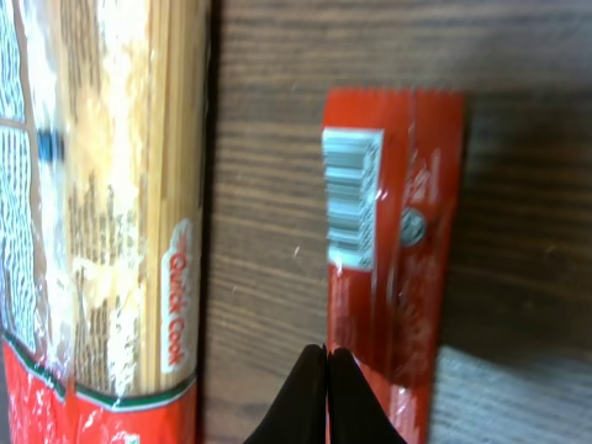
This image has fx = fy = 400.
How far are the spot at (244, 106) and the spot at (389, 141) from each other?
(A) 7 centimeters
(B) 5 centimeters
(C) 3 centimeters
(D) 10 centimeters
(B)
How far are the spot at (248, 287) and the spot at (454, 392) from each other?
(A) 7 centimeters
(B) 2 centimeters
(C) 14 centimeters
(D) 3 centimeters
(A)
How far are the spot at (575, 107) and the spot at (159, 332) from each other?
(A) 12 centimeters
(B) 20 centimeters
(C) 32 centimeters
(A)
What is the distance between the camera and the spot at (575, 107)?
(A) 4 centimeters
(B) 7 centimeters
(B)
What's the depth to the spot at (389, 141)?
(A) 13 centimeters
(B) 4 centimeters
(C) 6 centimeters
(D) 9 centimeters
(D)
